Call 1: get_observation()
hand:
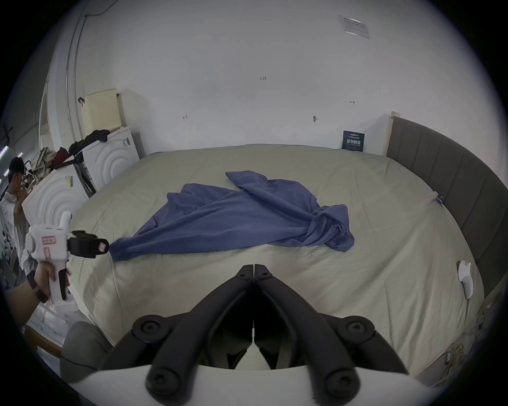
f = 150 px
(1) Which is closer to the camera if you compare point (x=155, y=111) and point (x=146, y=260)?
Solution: point (x=146, y=260)
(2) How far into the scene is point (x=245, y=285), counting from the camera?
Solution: 81 mm
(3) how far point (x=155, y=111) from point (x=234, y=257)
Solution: 1431 mm
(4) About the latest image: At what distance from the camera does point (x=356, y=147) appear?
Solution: 893 mm
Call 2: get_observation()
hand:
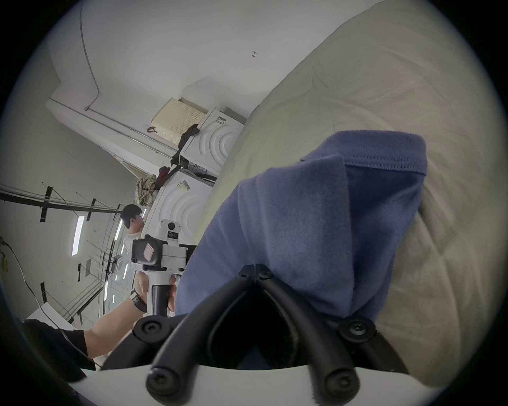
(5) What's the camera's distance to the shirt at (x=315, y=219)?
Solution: 69 mm
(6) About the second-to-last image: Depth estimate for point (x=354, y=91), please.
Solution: 673 mm
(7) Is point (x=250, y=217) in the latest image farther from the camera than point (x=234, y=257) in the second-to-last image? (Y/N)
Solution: N
